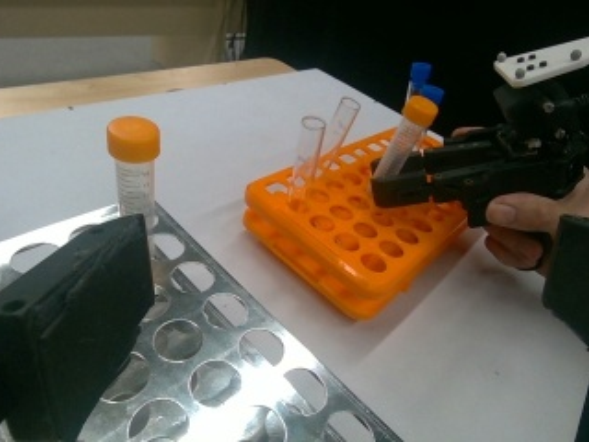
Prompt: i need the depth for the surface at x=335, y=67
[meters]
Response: 1.400

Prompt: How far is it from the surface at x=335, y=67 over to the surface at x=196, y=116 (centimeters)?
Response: 106.9

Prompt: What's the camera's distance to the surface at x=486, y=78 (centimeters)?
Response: 101.8

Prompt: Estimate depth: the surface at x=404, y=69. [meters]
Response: 1.197

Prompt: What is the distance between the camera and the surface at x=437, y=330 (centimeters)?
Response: 28.6

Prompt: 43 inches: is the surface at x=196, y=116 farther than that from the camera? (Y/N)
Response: N.

